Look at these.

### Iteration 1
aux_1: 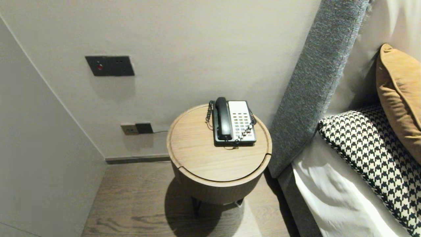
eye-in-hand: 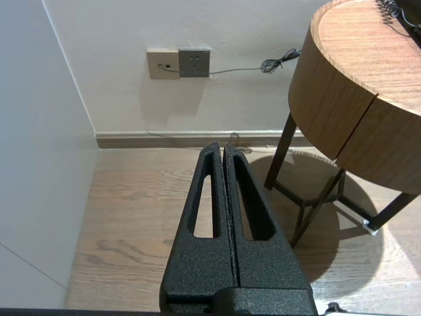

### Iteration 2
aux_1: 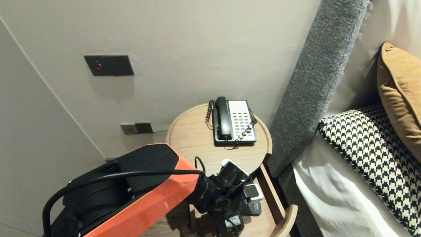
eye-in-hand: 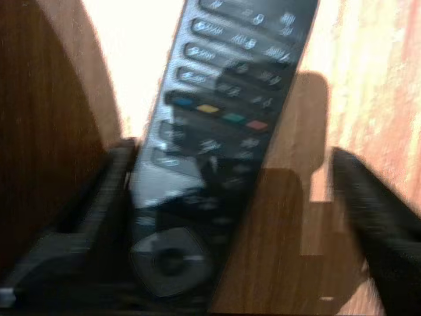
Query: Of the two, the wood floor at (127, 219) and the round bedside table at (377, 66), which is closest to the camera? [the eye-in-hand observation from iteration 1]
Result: The round bedside table
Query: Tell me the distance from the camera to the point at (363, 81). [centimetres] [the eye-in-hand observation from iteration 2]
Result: 12.3 cm
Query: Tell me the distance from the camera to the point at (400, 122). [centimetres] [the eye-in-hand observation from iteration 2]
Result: 12.8 cm
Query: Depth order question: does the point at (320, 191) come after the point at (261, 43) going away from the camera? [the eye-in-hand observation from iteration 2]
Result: Yes
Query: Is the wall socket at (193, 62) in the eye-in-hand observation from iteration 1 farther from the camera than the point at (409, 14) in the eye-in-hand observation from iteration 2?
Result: Yes
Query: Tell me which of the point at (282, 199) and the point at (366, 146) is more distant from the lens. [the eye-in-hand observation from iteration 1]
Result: The point at (282, 199)
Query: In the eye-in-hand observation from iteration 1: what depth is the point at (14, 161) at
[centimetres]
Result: 55.5 cm
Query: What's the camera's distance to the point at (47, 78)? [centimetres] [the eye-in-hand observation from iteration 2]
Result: 11.3 cm
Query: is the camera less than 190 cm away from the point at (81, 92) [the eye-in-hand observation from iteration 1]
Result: Yes
